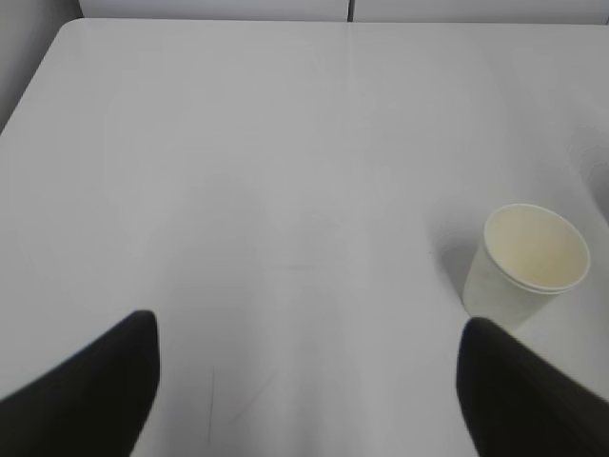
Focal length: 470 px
Q: Could you tell me how far to the left or right the cup at (531, 257) is from the fingers?
A. right: 7.0 inches B. left: 7.0 inches
A: A
Q: Tell me how much farther the gripper must advance to line up with the cup at (531, 257).
A. 9.5 inches B. 4.7 inches
A: A
